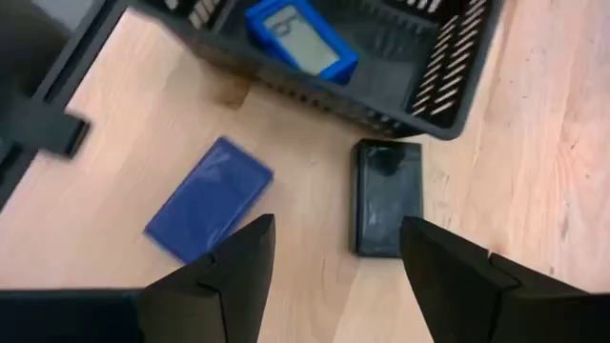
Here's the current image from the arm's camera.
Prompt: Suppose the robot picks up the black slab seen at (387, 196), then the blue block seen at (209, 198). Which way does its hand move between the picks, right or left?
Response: left

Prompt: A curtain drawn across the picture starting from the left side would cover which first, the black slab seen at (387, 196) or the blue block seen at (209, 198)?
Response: the blue block

